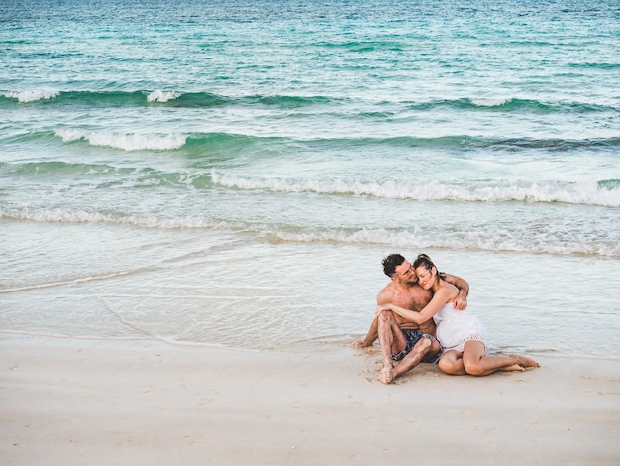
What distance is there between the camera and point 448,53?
27250mm

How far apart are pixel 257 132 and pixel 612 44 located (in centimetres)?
1837

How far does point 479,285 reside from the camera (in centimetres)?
797

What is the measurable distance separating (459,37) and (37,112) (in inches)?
749

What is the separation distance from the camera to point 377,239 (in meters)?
9.66

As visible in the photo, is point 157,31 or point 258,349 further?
point 157,31

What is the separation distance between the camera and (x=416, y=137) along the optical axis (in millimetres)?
15719

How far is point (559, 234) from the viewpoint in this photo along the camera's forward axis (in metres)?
9.69

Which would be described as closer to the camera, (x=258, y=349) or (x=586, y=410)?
(x=586, y=410)

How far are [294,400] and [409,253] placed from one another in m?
4.22

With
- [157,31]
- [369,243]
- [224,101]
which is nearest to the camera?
[369,243]

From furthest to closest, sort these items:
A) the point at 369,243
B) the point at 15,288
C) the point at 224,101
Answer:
the point at 224,101 → the point at 369,243 → the point at 15,288

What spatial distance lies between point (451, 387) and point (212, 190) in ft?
25.4

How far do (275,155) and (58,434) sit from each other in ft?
34.1

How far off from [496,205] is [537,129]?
6.01 meters

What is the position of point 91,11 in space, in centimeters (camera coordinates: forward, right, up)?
(5753, -1711, 1734)

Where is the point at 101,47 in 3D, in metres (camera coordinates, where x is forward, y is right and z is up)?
(32.88, -9.33, 8.31)

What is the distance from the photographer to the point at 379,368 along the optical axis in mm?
6008

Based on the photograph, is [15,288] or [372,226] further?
[372,226]

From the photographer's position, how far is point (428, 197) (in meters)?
11.7

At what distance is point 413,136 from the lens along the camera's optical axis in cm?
1582

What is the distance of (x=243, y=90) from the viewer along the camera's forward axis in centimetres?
2158

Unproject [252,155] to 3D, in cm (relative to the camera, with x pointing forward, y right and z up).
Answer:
(1490, -118, 158)
